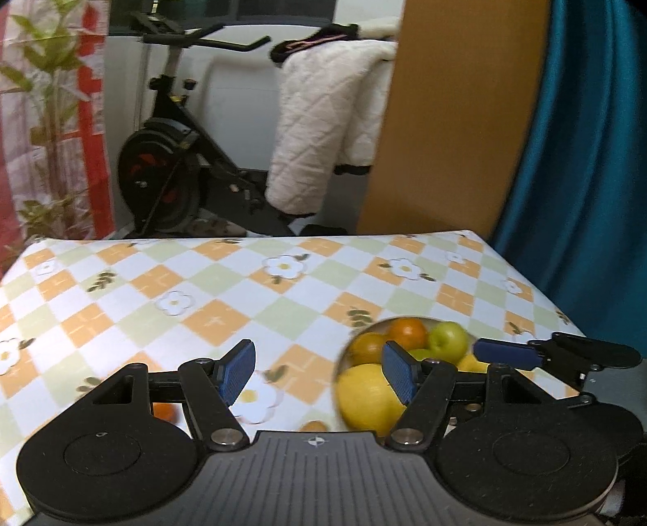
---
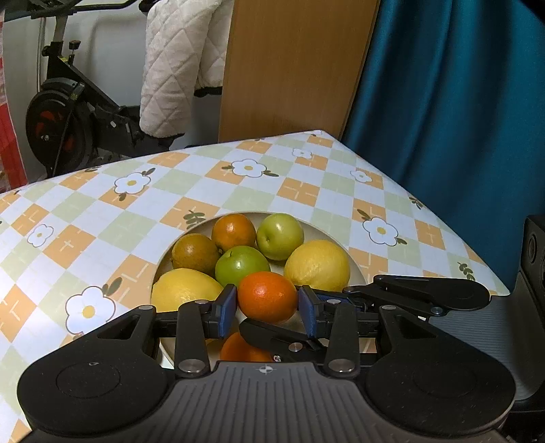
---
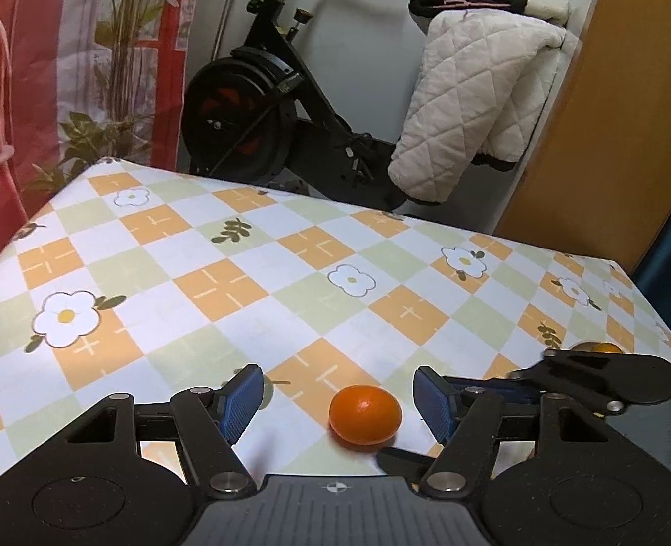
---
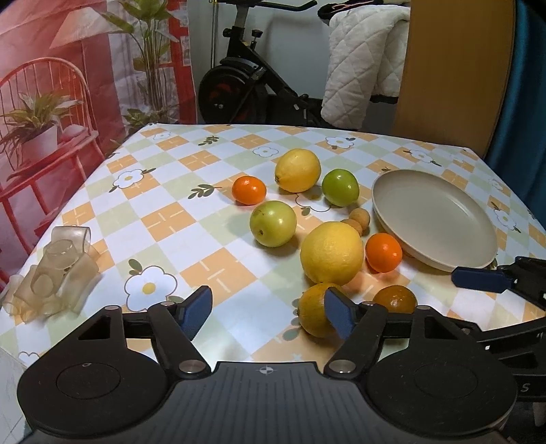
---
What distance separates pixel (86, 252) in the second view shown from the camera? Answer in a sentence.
The camera sees pixel (86, 252) in the second view shown at a depth of 22.9 cm.
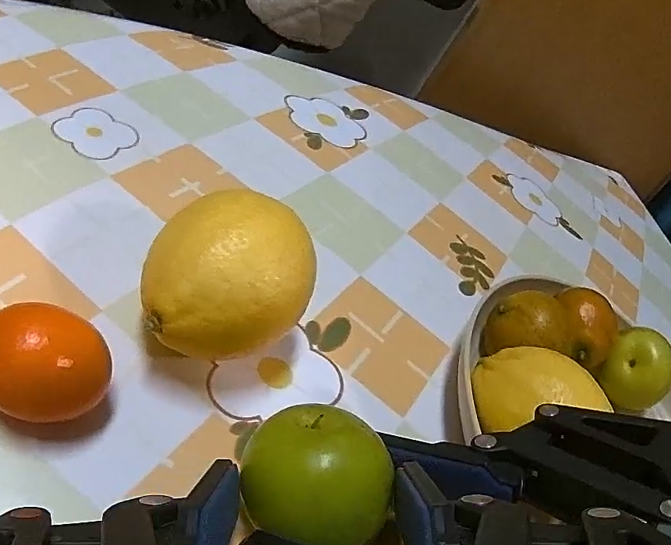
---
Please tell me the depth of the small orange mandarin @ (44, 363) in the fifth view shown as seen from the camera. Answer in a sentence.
The depth of the small orange mandarin @ (44, 363) in the fifth view shown is 14.4 cm.
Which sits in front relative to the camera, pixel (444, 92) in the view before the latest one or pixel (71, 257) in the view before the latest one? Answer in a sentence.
Of pixel (444, 92) in the view before the latest one and pixel (71, 257) in the view before the latest one, the shallower in depth is pixel (71, 257) in the view before the latest one.
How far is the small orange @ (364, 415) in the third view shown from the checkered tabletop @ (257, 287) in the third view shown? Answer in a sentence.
Going straight from the small orange @ (364, 415) in the third view shown to the checkered tabletop @ (257, 287) in the third view shown covers 14.0 cm.
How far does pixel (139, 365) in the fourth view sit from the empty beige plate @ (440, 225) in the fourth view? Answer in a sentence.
The real-world distance between the empty beige plate @ (440, 225) in the fourth view and pixel (139, 365) in the fourth view is approximately 35.7 cm.
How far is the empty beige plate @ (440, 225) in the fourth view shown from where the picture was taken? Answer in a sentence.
From where the picture was taken, the empty beige plate @ (440, 225) in the fourth view shown is about 28.7 cm away.
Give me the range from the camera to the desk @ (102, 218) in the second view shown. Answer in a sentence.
Relative to the camera, the desk @ (102, 218) in the second view shown sits at a depth of 26.8 cm.
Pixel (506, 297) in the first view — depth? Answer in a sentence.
The range from the camera to pixel (506, 297) in the first view is 42.5 cm.
